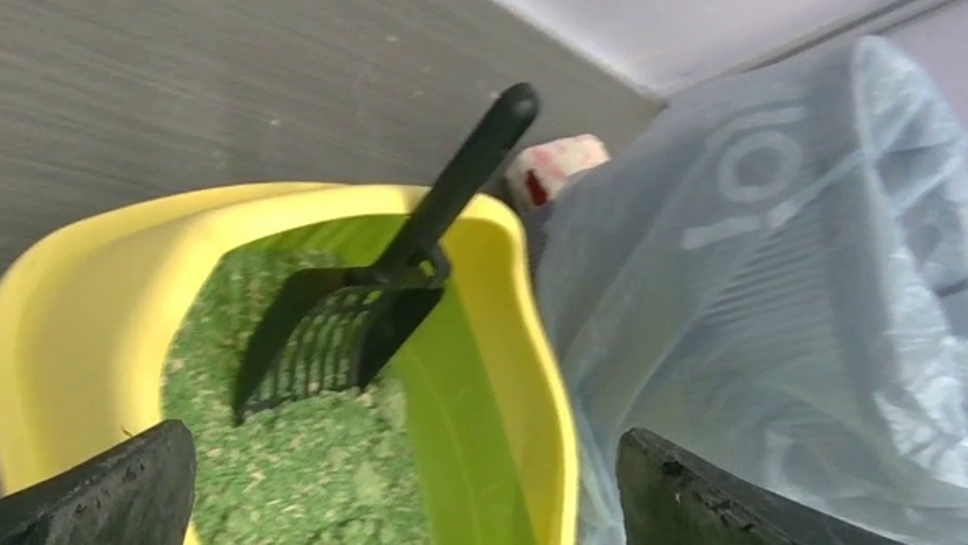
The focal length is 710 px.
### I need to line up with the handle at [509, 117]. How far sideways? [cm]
Roughly 4.1 centimetres to the right for the handle at [509, 117].

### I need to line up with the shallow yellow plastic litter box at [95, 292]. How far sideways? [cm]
Roughly 10.8 centimetres to the left for the shallow yellow plastic litter box at [95, 292].

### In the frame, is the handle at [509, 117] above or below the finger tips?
The handle at [509, 117] appears above the finger tips in the frame.

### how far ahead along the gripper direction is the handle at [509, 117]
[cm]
Roughly 17.8 centimetres ahead of the tips.

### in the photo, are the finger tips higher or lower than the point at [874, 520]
The finger tips are higher in the photo.

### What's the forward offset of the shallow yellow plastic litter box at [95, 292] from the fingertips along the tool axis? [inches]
Something like 3.5 inches.

